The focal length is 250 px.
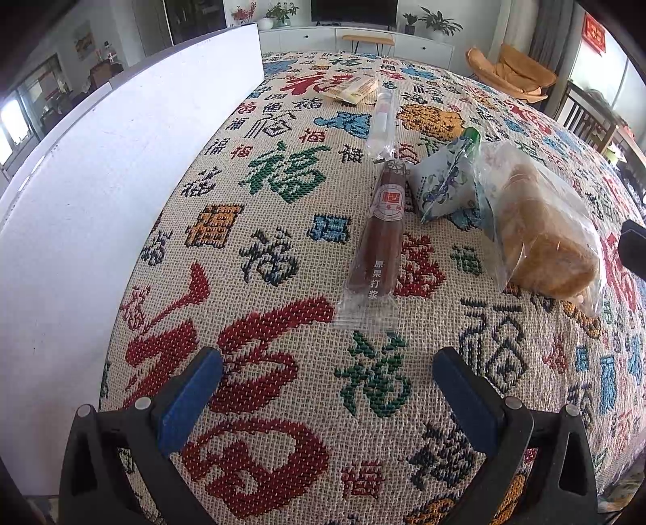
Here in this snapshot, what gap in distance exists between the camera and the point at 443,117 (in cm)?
21.8

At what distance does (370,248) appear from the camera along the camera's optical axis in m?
0.116

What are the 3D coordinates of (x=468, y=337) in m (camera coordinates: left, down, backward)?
(-0.073, 0.031, -0.111)

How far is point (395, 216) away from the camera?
0.400 feet

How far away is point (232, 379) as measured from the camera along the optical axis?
0.103 meters

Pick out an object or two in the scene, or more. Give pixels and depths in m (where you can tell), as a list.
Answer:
- long white box (101, 194)
- yellow packet (353, 89): 0.212 m
- floral pouch (444, 182): 0.122 m
- clear tube pack (381, 121)
- patterned tablecloth (282, 250): 0.135 m
- brown snack stick (377, 238): 0.117 m

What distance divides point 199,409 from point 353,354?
71 mm

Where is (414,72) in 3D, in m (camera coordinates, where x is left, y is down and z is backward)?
(-0.156, -0.368, -0.311)

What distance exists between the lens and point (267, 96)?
23.8 cm

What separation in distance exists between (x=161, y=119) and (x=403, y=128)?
0.681 ft

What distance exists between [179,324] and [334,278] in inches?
3.41

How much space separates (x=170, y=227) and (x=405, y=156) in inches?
7.25

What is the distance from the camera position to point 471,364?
0.104 metres

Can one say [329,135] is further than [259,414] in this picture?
Yes

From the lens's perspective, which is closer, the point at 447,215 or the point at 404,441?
the point at 404,441

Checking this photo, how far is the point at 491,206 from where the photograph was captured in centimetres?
10.9

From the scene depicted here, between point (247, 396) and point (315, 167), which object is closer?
point (247, 396)

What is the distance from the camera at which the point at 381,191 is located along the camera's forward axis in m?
0.132
